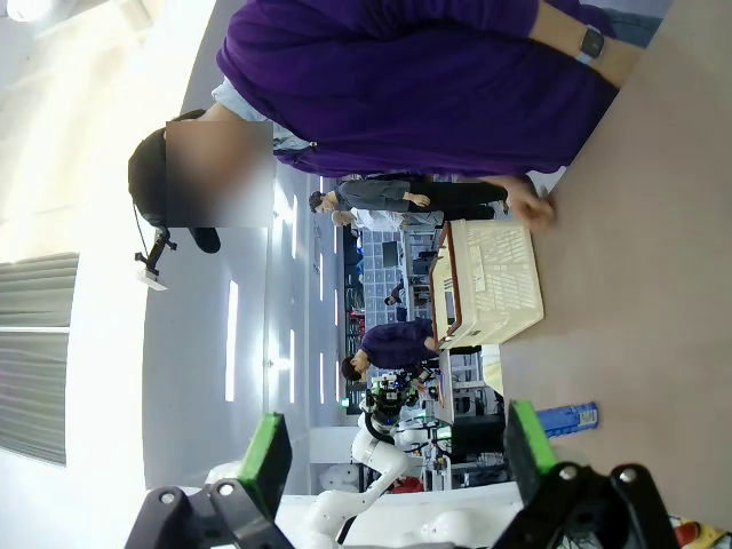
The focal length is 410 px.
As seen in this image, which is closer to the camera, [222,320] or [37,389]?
[37,389]

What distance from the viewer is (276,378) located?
11.786 ft

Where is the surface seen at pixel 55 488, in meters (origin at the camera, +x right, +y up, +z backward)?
(-1.805, -1.202, -1.692)

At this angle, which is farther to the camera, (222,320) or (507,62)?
(222,320)

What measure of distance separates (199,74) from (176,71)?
17.5cm

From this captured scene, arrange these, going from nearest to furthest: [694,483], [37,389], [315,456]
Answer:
1. [694,483]
2. [37,389]
3. [315,456]

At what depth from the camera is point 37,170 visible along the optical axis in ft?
7.634

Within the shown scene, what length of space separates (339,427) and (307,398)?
0.797 metres

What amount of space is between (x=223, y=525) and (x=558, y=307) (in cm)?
83.1

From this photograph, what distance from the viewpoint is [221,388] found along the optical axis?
8.835ft

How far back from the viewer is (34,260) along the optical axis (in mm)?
2163

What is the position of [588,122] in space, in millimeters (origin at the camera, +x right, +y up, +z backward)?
(380, 272, -599)

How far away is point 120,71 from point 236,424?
2.877 meters

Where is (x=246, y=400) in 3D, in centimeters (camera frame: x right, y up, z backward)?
(-92.4, -91.9, -302.9)

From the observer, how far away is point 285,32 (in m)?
0.494

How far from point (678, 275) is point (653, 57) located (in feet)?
0.926

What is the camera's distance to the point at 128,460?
178.1 centimetres

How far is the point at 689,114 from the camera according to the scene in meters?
0.344

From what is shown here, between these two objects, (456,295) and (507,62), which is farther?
(456,295)

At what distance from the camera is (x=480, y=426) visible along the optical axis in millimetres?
2677

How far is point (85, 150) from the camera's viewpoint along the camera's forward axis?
234.5 cm

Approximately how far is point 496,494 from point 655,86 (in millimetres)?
1906

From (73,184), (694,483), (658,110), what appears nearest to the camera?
(694,483)
